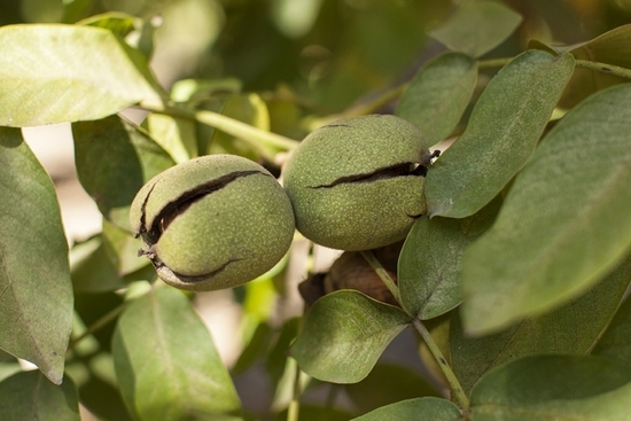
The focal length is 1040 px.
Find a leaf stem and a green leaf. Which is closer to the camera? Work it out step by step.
Leaf stem: at (226, 125), depth ≈ 37.8 cm
Green leaf: at (498, 134), depth ≈ 29.5 cm
Comparison: 29.5 < 37.8
Answer: green leaf
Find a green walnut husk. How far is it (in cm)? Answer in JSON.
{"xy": [212, 223], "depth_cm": 29.4}
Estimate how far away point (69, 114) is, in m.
0.337
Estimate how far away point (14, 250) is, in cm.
31.2
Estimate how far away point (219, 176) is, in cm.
30.1
